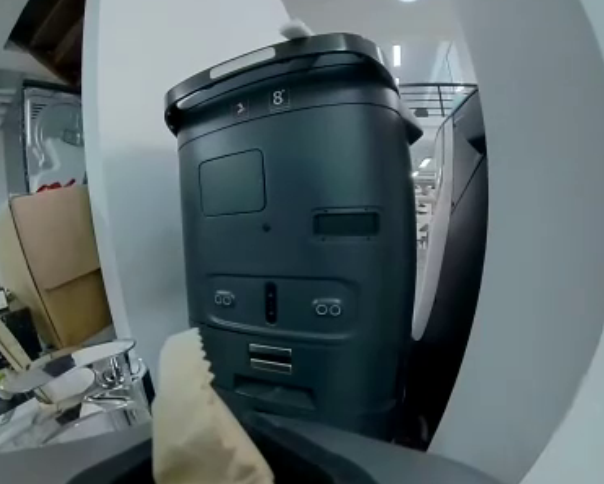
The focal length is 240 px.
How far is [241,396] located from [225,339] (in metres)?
0.170

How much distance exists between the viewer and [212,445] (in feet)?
0.162

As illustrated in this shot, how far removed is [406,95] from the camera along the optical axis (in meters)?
5.160

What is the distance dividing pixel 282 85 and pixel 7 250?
0.842 m

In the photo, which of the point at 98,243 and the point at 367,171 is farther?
the point at 98,243

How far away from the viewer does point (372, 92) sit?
446 millimetres

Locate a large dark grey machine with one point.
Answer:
[292, 214]

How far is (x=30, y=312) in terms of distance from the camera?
15.21 inches

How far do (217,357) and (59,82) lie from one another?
2523 mm

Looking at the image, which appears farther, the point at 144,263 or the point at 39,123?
the point at 39,123

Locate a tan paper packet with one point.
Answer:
(196,440)

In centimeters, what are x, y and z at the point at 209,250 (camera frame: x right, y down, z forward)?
(-20.4, 1.4, 52.4)

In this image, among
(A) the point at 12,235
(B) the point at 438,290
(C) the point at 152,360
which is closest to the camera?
(A) the point at 12,235

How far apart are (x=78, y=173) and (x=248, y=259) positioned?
133.0 centimetres

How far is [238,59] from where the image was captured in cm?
39.8

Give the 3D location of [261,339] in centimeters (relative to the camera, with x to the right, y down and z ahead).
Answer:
(-8.2, 21.2, 50.5)

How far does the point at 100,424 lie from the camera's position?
0.097 m

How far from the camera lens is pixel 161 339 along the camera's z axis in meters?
0.653

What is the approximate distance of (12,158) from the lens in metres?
0.786
